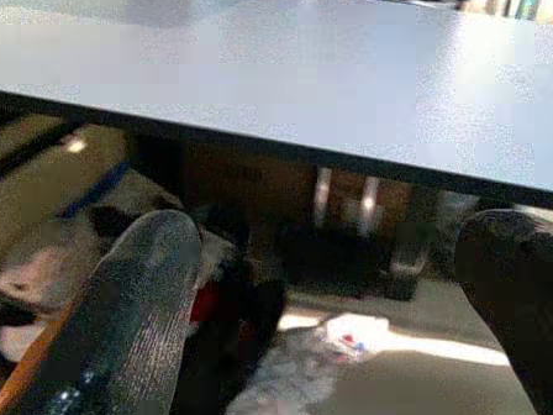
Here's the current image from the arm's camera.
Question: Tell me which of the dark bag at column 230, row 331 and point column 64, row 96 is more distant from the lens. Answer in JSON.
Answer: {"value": "dark bag at column 230, row 331"}

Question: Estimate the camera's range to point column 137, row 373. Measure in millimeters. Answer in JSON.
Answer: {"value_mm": 67}

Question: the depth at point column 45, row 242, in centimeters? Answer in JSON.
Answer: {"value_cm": 92.4}

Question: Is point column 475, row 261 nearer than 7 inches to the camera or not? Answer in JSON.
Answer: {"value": true}

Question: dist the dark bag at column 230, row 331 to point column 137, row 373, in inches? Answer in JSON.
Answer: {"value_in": 34.7}

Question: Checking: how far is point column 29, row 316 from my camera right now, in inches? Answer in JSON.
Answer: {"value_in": 35.7}

